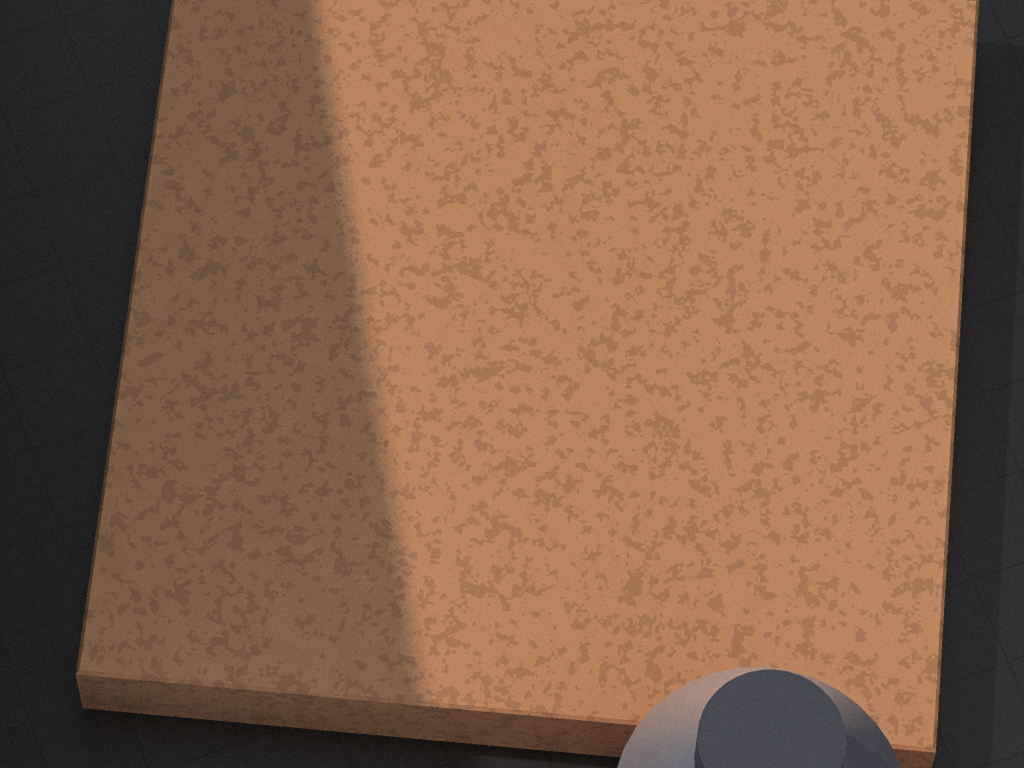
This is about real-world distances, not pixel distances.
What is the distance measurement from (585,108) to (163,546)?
0.150 metres

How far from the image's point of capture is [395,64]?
1.104m

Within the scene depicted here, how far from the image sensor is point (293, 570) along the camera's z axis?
104.8 cm

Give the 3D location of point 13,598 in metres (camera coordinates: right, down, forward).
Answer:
(-0.116, 0.050, 1.070)

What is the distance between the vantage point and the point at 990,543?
1.078 meters

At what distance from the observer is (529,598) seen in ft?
3.432

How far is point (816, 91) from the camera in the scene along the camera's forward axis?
1.102m

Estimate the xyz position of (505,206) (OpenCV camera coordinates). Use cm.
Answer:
(-0.2, -4.2, 108.8)

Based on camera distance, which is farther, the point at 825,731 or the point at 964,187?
the point at 964,187

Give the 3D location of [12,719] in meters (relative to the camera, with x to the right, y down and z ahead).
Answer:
(-0.115, 0.077, 1.057)

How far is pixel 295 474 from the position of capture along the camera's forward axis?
1.058 m

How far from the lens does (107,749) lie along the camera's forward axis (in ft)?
3.459

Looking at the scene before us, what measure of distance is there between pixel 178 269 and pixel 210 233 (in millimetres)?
12

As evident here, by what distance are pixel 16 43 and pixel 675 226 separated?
0.570ft

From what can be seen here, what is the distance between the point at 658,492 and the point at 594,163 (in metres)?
0.087

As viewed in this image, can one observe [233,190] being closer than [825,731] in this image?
No

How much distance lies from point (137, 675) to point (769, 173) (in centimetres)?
19.5

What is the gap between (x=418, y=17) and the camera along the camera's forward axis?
43.68 inches

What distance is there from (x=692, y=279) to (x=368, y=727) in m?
0.131

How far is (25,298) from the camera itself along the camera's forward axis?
110.3 centimetres
